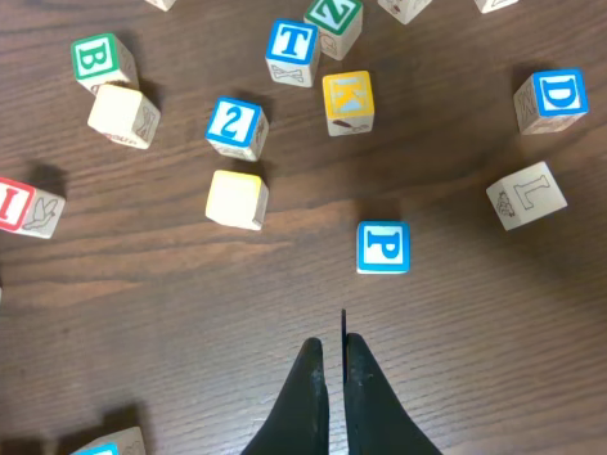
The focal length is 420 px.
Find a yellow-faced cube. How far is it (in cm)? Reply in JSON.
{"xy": [238, 197], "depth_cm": 25.5}
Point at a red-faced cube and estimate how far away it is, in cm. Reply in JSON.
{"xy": [21, 210], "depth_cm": 26.0}
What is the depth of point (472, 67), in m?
0.30
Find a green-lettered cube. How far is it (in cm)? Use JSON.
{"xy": [103, 58], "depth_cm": 27.7}
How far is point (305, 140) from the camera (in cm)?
29.2
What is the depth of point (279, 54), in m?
0.27
